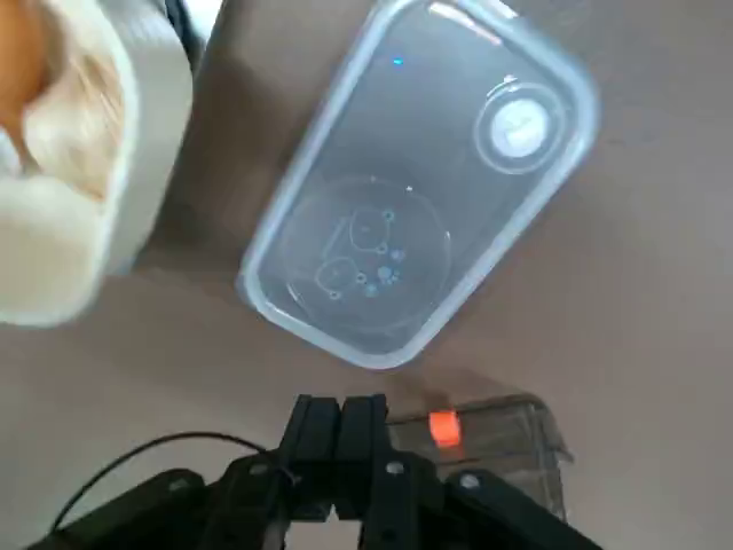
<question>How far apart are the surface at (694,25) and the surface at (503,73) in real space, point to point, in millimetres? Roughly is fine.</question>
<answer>78 millimetres</answer>
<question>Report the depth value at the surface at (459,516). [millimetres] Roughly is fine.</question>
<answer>94 millimetres</answer>
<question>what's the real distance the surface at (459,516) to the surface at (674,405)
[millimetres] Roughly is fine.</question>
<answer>248 millimetres</answer>
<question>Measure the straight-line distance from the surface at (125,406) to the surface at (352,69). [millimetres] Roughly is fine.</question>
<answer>266 millimetres</answer>
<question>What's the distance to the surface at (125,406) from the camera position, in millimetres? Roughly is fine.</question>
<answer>304 millimetres</answer>
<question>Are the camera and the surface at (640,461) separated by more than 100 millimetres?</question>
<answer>yes</answer>
